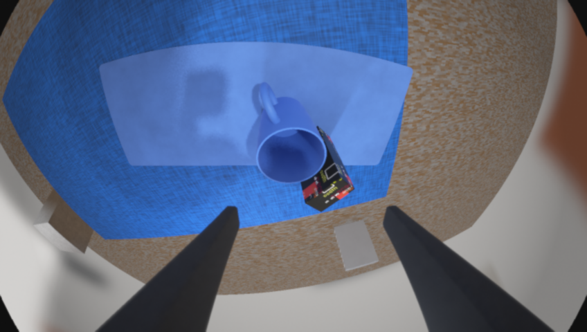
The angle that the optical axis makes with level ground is 49 degrees.
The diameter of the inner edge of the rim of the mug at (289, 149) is 81 mm.
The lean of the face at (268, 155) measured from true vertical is 2 degrees.
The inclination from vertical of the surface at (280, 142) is 5 degrees.
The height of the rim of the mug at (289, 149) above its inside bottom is 105 mm.
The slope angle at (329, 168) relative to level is 90 degrees.
